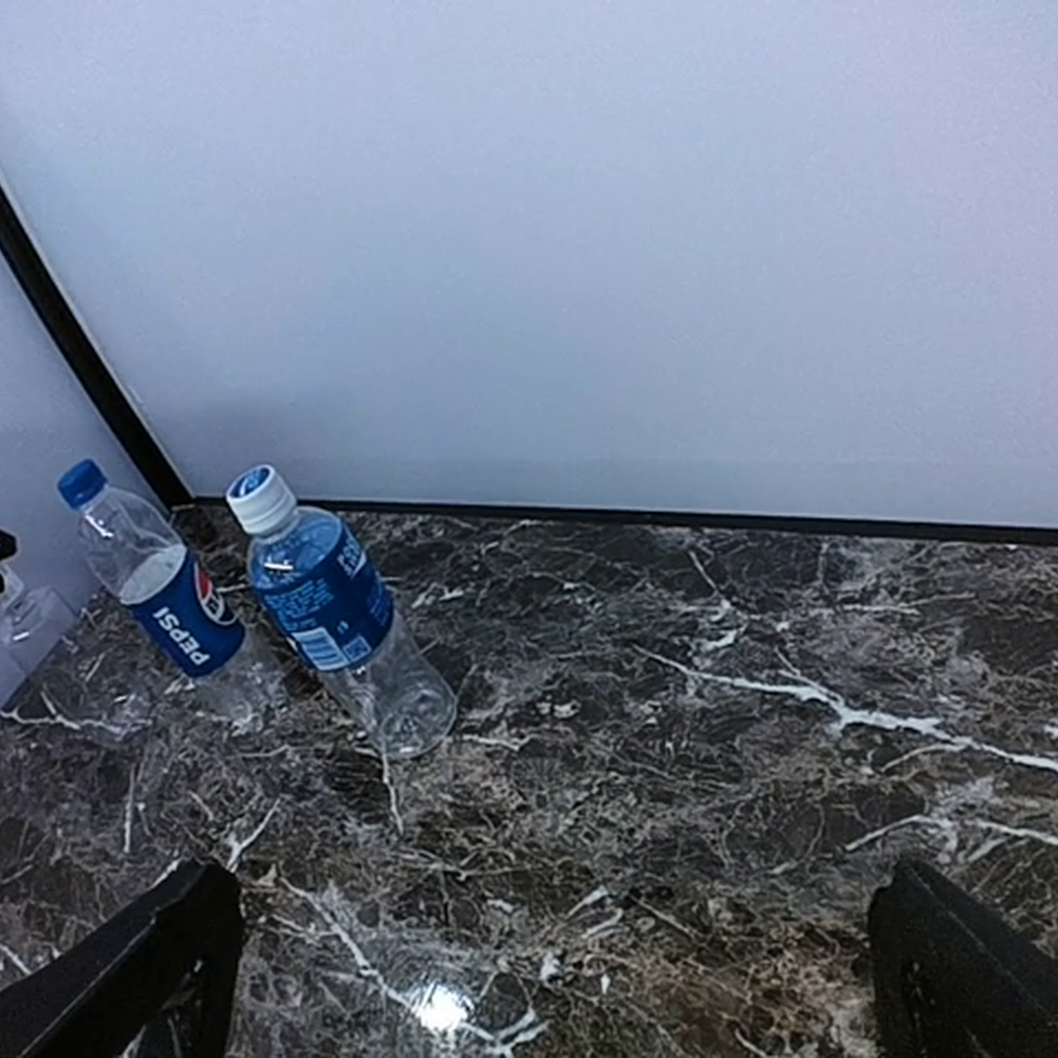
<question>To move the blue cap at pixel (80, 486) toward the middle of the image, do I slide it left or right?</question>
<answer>Right.</answer>
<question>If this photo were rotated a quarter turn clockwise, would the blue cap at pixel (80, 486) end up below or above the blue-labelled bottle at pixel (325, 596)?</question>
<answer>Above.</answer>
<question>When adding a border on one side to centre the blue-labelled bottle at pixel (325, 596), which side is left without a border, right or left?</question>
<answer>Right.</answer>
